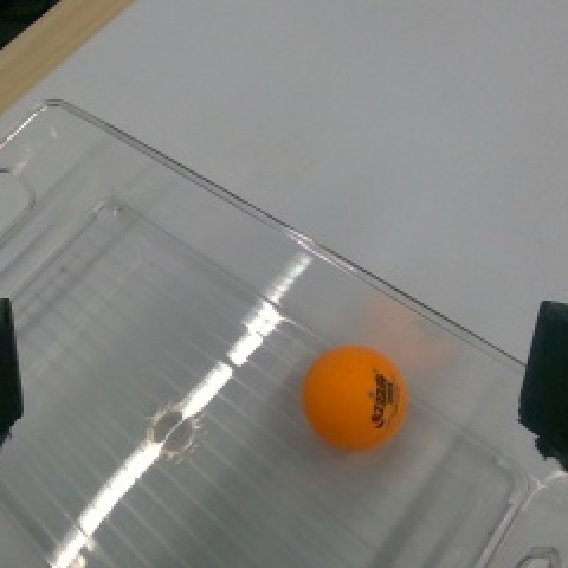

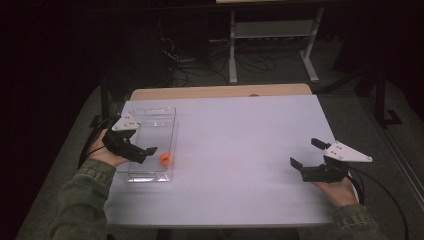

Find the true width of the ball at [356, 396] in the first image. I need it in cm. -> 3.8 centimeters
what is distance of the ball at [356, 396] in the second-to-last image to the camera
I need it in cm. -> 18.2 centimeters
